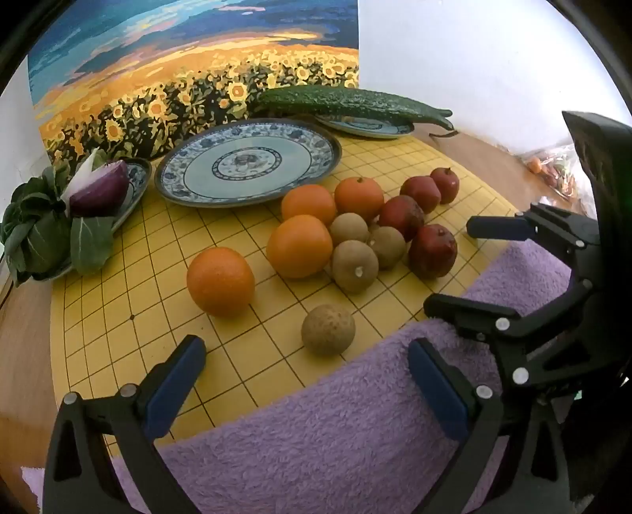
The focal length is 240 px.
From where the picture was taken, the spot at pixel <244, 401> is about 9.8 centimeters away.
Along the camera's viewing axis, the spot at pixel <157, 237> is 15.8 centimeters out.
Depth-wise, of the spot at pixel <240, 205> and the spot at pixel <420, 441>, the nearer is the spot at pixel <420, 441>.
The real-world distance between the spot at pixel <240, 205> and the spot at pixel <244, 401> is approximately 11.7 centimeters.
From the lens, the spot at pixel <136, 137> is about 21.6 centimeters away.
